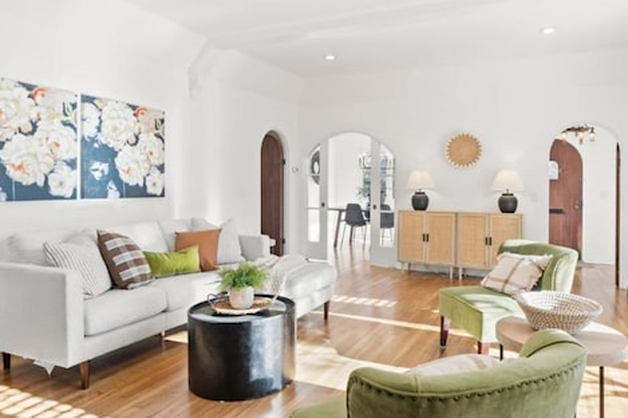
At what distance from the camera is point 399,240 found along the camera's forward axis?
6428 mm

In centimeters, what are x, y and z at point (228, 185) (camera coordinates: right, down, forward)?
(-105, -30, 599)

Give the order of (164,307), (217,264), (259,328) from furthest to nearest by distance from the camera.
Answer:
(217,264), (164,307), (259,328)

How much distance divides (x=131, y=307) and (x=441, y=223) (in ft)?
13.4

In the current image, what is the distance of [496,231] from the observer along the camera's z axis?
5.75 metres

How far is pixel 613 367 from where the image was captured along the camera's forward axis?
9.80 ft

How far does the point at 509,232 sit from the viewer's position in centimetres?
567

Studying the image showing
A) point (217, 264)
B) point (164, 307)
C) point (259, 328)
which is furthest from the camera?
point (217, 264)

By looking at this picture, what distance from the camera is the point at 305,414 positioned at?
1.56m

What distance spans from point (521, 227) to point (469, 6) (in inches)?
115

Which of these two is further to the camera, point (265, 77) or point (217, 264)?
point (265, 77)

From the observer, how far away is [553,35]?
15.5ft

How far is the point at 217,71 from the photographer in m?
5.67

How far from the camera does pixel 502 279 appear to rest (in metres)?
3.27

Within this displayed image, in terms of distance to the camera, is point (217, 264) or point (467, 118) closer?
point (217, 264)

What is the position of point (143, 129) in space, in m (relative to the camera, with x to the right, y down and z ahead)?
(-1.65, -0.79, 4.75)

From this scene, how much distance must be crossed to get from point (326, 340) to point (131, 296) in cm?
143

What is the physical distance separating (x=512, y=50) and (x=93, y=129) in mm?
4525

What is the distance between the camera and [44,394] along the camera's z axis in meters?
2.87

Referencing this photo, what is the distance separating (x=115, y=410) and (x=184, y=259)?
1.50 meters

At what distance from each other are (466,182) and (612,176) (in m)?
2.54

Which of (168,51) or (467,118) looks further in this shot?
(467,118)

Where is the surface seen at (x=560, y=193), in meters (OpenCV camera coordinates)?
(4.03, -0.25, 7.41)
